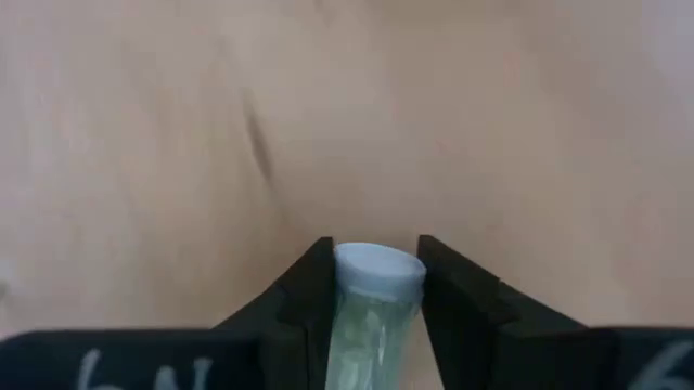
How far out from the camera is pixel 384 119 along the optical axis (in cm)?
12.3

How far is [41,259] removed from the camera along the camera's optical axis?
0.372 feet

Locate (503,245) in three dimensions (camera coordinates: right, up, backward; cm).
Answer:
(5.6, -1.8, -12.6)

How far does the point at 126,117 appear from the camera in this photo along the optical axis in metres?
0.116

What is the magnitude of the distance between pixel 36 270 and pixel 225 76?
89mm

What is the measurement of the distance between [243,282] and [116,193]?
5.1 cm

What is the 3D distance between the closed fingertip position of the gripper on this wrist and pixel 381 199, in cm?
2.2

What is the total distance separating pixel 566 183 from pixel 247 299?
122 millimetres

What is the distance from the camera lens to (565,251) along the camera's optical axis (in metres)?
0.128

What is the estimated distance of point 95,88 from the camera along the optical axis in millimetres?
116

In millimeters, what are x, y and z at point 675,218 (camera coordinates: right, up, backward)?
(124, -9, -132)

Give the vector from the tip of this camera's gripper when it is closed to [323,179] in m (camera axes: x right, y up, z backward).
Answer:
(-0.019, 0.024, -0.012)

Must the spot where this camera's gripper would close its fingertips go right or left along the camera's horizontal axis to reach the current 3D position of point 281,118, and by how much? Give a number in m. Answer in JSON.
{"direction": "left", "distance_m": 0.034}

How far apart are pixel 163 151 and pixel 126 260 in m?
0.038

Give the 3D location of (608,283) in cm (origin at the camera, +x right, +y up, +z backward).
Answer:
(9.7, -3.3, -12.9)

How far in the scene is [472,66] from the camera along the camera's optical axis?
12.7 cm

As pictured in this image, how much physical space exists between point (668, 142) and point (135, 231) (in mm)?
197

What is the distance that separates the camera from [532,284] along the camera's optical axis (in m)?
0.127

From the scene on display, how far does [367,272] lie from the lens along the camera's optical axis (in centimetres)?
9.1

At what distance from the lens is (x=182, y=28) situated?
118mm

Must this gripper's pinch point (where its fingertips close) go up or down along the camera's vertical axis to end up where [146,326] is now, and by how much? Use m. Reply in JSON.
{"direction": "down", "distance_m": 0.026}

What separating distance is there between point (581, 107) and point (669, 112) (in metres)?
0.036
